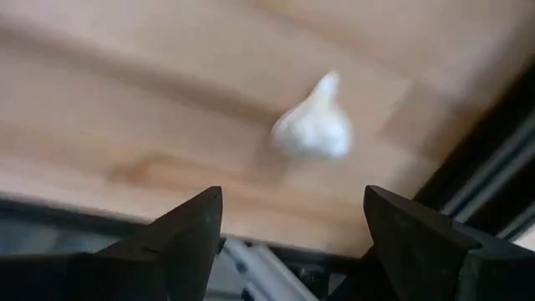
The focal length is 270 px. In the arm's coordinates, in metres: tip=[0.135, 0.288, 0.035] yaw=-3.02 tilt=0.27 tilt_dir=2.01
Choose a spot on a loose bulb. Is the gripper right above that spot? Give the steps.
Loose bulb: pixel (313, 125)
Where the gripper would land: (290, 155)
Offset right in the picture ≈ 0.009 m
Offset up in the picture ≈ 0.021 m
Picture right, in the arm's axes = (cos(yaw), sin(yaw)) = (cos(-3.02), sin(-3.02)) = (-0.993, -0.121)
Picture up, in the arm's axes = (-sin(yaw), cos(yaw)) = (0.121, -0.993)
Move = offset right × picture right + offset up × picture up = 0.009 × (-0.993, -0.121) + 0.021 × (0.121, -0.993) = (-0.006, -0.022) m
New position = tip + move = (0.135, 0.288) + (-0.006, -0.022) = (0.129, 0.266) m
Length of the move = √((-0.006)² + (-0.022)²) = 0.023 m
Lined up (within 0.02 m)? 0.023 ≥ 0.02, so no
